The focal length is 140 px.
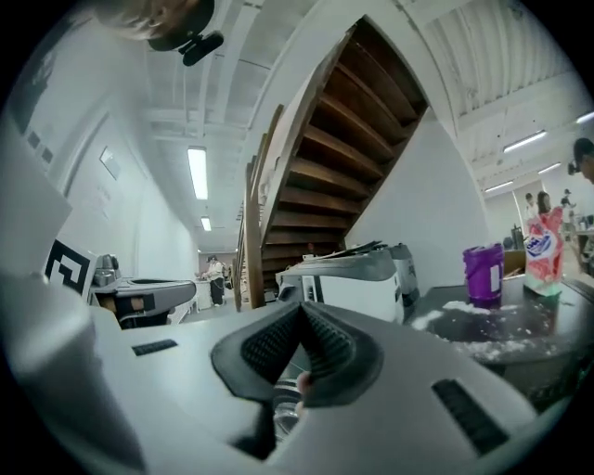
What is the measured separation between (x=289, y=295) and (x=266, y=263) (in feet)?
3.850

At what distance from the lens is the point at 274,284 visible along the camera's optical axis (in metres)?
1.979

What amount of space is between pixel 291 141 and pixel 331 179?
0.524 metres

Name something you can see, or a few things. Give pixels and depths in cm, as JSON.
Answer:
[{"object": "machine", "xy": [357, 275], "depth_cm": 53.3}]

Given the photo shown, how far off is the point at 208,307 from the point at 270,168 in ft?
12.865

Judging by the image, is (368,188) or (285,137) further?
(368,188)

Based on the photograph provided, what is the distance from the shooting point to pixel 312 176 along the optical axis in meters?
1.138

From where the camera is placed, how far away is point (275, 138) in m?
1.205

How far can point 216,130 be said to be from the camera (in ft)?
4.164

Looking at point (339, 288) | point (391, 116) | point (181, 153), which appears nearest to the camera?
point (339, 288)

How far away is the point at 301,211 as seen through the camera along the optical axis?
1511mm

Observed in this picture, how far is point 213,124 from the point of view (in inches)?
38.25

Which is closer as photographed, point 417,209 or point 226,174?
point 417,209

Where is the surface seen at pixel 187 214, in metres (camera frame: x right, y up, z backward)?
(-3.007, 0.547, -3.100)

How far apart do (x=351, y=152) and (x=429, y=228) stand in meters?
1.105

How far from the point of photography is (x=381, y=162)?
4.748 feet

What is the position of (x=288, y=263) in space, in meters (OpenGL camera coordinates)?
(-0.186, -0.416, -2.015)

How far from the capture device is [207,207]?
10.290 ft
